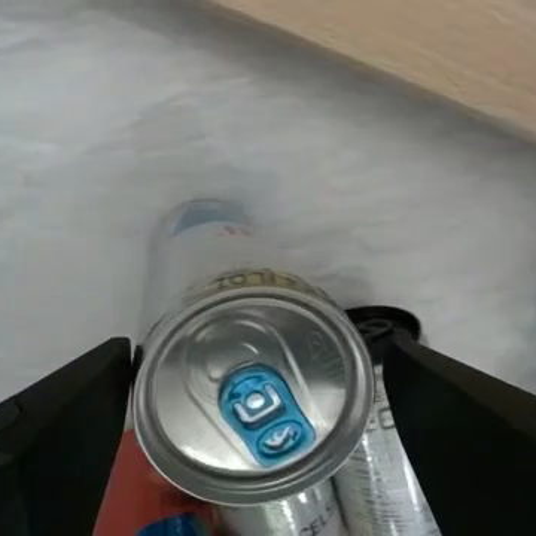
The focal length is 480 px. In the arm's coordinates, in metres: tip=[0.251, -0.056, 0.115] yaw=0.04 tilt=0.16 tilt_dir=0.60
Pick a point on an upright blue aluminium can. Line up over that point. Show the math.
Upright blue aluminium can: pixel (249, 395)
Spot straight below the gripper: (254, 356)
Offset right in the image ≈ -0.002 m
Offset up in the image ≈ -0.008 m
Image right, in the arm's axes = (cos(yaw), sin(yaw)) = (cos(0.04), sin(0.04)) = (0.999, 0.040)
Image up, in the arm's axes = (-sin(yaw), cos(yaw)) = (-0.040, 0.999)
Move = offset right × image right + offset up × image up = -0.002 × (0.999, 0.040) + (-0.008) × (-0.040, 0.999) = (-0.002, -0.008) m
New position = tip + move = (0.251, -0.056) + (-0.002, -0.008) = (0.249, -0.064) m
Distance to move = √((-0.002)² + (-0.008)²) = 0.008 m
Lined up before moving (within 0.02 m)? 0.008 < 0.02, so yes
